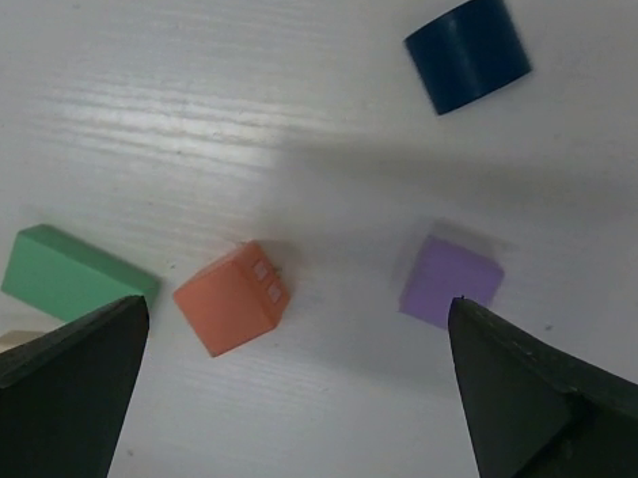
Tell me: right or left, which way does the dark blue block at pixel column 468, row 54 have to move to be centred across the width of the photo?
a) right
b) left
b) left
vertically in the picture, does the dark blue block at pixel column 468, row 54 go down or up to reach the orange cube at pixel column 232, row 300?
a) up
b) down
b) down
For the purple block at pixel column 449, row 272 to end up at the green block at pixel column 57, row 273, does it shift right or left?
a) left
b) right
a) left
